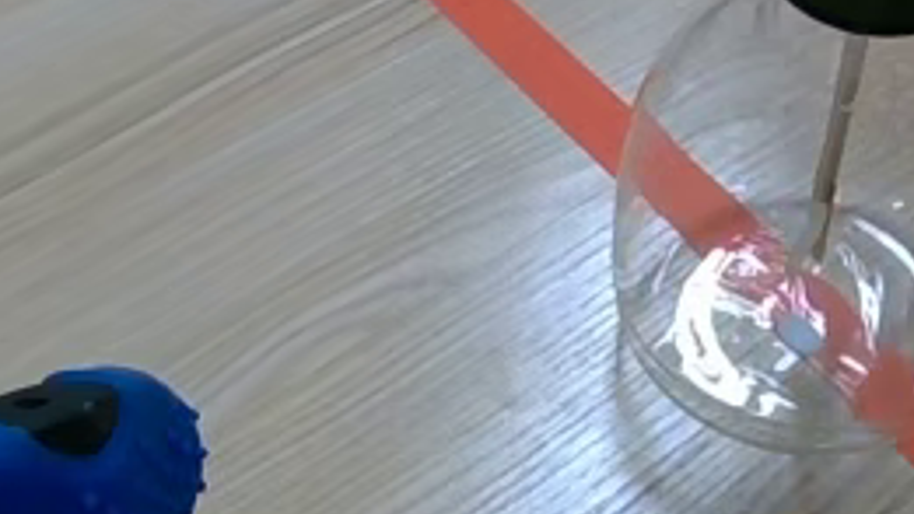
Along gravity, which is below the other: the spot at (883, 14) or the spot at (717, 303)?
spot at (717, 303)
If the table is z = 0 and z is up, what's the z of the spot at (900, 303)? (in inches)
2.0
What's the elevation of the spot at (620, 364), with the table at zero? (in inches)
0.0
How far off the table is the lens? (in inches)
11.4
